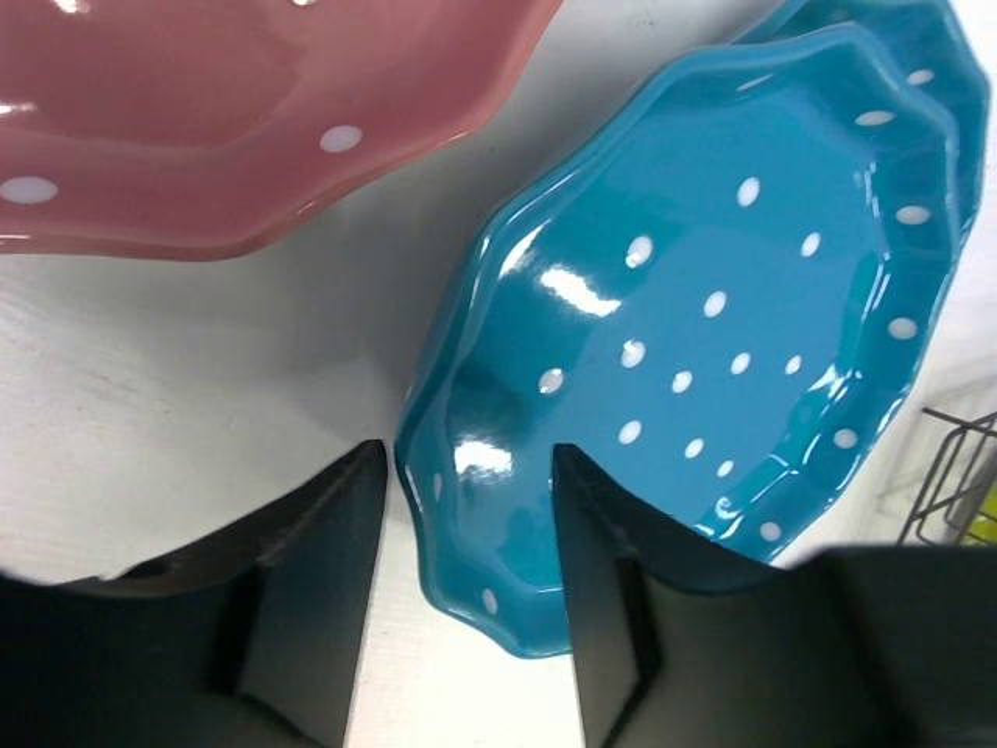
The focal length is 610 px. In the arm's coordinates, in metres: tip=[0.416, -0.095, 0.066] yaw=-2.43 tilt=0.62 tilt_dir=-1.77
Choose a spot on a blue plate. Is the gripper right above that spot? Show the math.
Blue plate: at (704, 303)
Where the gripper would land: (448, 429)
Error right in the picture ≈ 0.086 m
Error up in the picture ≈ 0.018 m
Picture right, in the arm's axes = (cos(yaw), sin(yaw)) = (cos(-2.43), sin(-2.43)) = (-0.757, -0.653)
Picture up, in the arm's axes = (-sin(yaw), cos(yaw)) = (0.653, -0.757)
Move = error right × picture right + error up × picture up = 0.086 × (-0.757, -0.653) + 0.018 × (0.653, -0.757) = (-0.053, -0.070) m
New position = tip + move = (0.416, -0.095) + (-0.053, -0.070) = (0.363, -0.165) m
Length of the move = √((-0.053)² + (-0.070)²) = 0.088 m
Lined up (within 0.02 m)? 0.088 ≥ 0.02, so no
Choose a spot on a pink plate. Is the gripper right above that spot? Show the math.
Pink plate: at (175, 128)
Where the gripper would land: (448, 429)
Error right in the picture ≈ -0.047 m
Error up in the picture ≈ 0.075 m
Picture right, in the arm's axes = (cos(yaw), sin(yaw)) = (cos(-2.43), sin(-2.43)) = (-0.757, -0.653)
Picture up, in the arm's axes = (-sin(yaw), cos(yaw)) = (0.653, -0.757)
Move = error right × picture right + error up × picture up = -0.047 × (-0.757, -0.653) + 0.075 × (0.653, -0.757) = (0.085, -0.026) m
New position = tip + move = (0.416, -0.095) + (0.085, -0.026) = (0.501, -0.121) m
Length of the move = √(0.085² + (-0.026)²) = 0.089 m
Lined up (within 0.02 m)? 0.089 ≥ 0.02, so no
